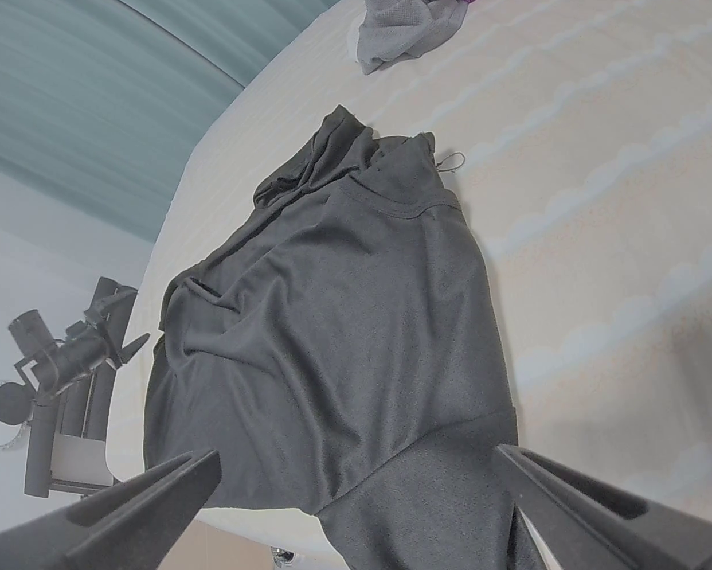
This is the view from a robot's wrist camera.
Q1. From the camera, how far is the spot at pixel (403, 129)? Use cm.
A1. Close to 27.7 cm.

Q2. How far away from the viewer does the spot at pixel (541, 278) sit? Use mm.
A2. Somewhere near 151 mm.

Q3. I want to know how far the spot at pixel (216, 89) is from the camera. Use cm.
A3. Roughly 136.1 cm.

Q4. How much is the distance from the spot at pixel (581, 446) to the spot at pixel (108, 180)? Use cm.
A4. I'd say 260.1 cm.

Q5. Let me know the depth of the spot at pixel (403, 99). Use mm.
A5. I'd estimate 298 mm.

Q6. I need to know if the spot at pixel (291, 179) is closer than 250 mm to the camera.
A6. no

